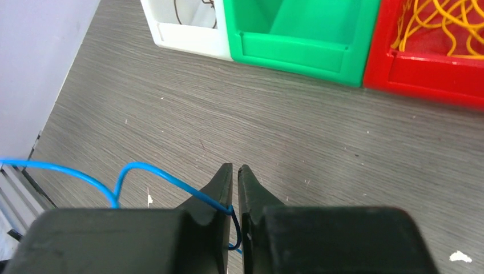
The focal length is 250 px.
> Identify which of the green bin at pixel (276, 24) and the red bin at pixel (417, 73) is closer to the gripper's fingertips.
red bin
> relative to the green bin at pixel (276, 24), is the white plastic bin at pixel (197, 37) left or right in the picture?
left
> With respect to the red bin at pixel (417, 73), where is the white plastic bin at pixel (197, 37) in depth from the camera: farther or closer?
farther
